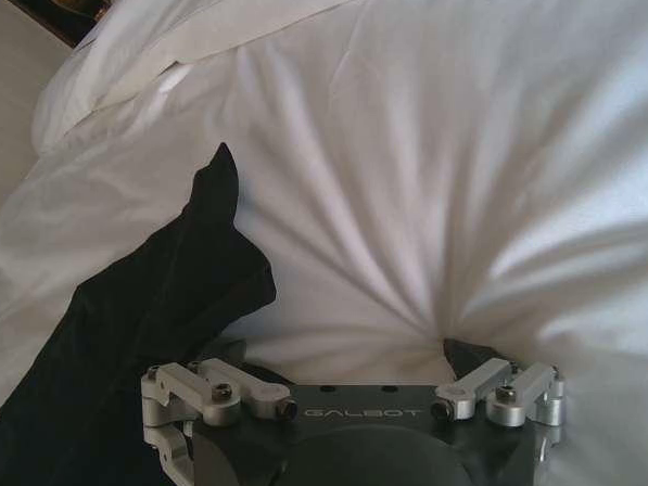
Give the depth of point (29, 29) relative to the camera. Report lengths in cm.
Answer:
Close to 291.3 cm.
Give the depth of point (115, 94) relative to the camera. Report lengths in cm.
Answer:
Close to 74.2 cm.
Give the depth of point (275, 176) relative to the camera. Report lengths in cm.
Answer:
Close to 27.6 cm.
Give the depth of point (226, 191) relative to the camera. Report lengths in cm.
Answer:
Close to 29.1 cm.
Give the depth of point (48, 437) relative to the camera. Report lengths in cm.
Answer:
Close to 31.2 cm.
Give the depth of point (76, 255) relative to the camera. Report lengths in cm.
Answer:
Close to 46.5 cm.
